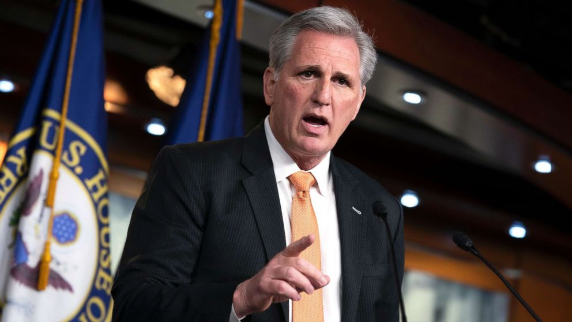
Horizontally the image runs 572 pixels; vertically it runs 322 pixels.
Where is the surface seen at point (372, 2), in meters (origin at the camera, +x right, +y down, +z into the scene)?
(0.48, -0.88, 8.64)

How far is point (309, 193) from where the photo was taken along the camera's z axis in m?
4.12

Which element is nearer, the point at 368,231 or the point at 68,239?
the point at 368,231

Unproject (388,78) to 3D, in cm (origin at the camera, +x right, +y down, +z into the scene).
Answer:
(63, -50, 948)

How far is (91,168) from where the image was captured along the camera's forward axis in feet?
21.9

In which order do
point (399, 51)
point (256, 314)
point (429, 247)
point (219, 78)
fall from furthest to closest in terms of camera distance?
point (429, 247)
point (399, 51)
point (219, 78)
point (256, 314)

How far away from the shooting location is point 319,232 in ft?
13.2

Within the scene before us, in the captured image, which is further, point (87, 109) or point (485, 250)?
point (485, 250)

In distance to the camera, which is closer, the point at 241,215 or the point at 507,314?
the point at 241,215

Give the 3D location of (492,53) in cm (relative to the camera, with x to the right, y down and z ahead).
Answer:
(135, -70, 1020)

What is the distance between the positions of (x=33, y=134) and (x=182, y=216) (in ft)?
9.65

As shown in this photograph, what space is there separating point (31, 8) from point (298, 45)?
643 cm

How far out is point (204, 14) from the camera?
8431 millimetres

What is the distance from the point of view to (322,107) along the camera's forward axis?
404 cm

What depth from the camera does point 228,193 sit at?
383 cm

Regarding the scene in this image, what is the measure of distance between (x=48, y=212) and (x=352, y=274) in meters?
2.66

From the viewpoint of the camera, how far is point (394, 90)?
9.92 m

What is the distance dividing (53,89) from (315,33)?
2.64m

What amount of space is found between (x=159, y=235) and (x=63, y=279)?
2.85 metres

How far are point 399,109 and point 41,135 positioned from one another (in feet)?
14.8

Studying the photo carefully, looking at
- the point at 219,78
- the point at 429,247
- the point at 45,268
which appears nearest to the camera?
the point at 45,268

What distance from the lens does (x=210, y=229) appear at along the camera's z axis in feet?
12.2

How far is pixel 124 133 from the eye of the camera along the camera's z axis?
11.8 meters
